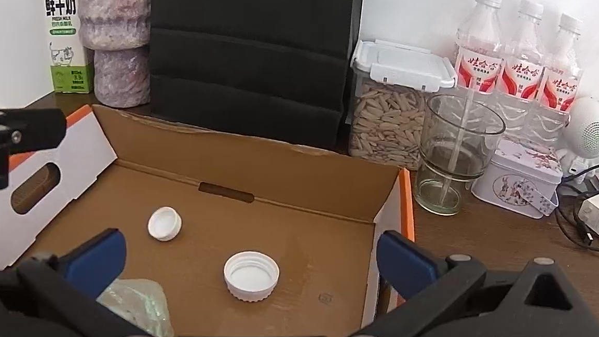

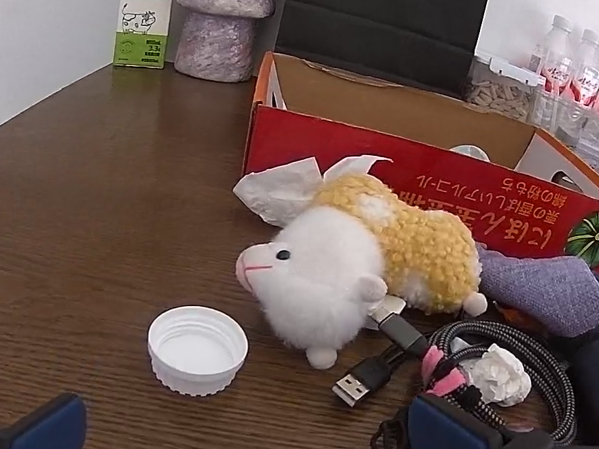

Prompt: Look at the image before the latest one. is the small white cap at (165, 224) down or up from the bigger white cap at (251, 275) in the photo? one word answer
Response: Up

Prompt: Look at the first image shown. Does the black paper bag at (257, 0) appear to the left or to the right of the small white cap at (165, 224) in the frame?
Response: Right

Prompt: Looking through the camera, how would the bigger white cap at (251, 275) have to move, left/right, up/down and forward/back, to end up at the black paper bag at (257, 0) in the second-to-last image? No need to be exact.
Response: Right: 1 cm, up: 26 cm and forward: 13 cm

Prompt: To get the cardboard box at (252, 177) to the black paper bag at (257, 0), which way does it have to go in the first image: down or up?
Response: Up

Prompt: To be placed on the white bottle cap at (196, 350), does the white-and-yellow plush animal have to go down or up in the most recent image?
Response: Down

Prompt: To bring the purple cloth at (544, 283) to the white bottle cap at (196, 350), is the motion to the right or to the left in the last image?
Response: Left

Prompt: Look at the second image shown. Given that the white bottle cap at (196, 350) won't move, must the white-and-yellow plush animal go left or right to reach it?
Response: Left

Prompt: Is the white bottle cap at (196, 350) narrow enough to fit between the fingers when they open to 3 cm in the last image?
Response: No

